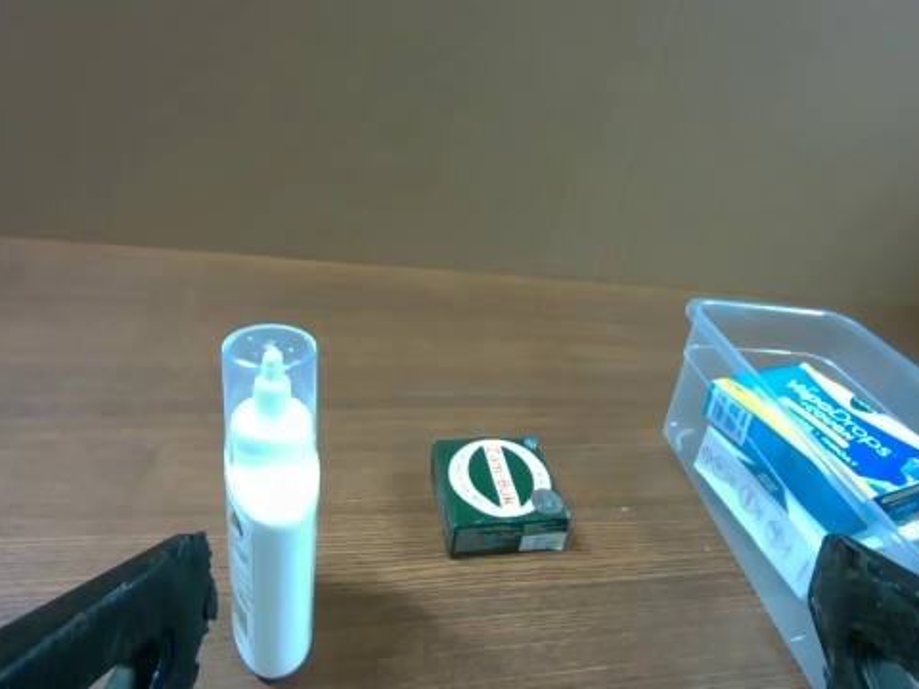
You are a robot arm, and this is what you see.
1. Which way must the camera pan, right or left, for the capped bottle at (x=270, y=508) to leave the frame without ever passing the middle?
right
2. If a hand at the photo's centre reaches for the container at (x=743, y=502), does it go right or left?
right
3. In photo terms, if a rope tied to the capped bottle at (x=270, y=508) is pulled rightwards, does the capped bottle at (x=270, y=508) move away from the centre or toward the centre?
toward the centre
